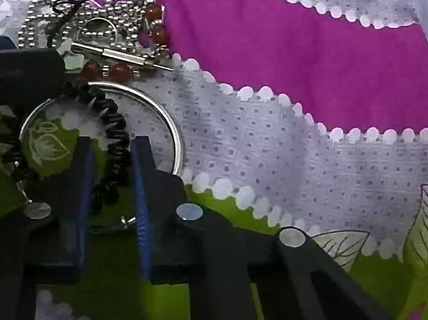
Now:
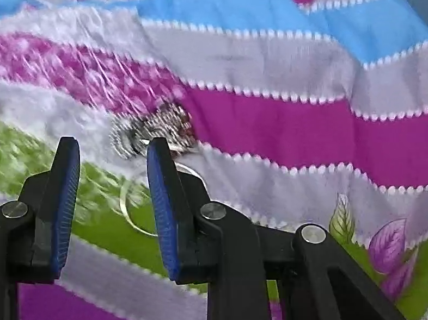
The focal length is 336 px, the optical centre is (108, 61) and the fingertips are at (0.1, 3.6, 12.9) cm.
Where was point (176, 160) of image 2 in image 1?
[128, 84]
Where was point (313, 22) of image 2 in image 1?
out of view
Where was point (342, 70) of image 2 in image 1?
out of view
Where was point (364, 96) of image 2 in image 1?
out of view
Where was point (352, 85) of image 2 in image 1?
[421, 12]
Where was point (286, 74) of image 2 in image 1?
out of view
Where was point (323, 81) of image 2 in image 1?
out of view
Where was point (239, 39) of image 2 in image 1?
out of view
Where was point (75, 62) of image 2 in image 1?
out of view
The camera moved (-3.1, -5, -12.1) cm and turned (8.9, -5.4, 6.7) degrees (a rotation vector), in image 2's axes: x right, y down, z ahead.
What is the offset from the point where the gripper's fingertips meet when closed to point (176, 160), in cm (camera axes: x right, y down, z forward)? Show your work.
In image 1: (128, 84)
Lens distortion: too large to triangulate
Depth by eye: about 25.6 cm
Right of the camera: about 5.4 cm
Down from the camera: about 8.0 cm
Offset = (right, down, depth) - fingertips = (5.4, 8.0, 25.6) - (0.1, 3.6, 12.9) = (5.3, 4.4, 12.7) cm
Between the fingers? no
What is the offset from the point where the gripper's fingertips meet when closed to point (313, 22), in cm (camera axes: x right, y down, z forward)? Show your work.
In image 1: out of view, so can't triangulate
Depth by eye: about 26.1 cm
Right of the camera: about 18.5 cm
Down from the camera: about -3.5 cm
Offset = (right, down, depth) - fingertips = (18.5, -3.5, 26.1) - (0.1, 3.6, 12.9) = (18.4, -7.1, 13.2) cm
Between the fingers? no
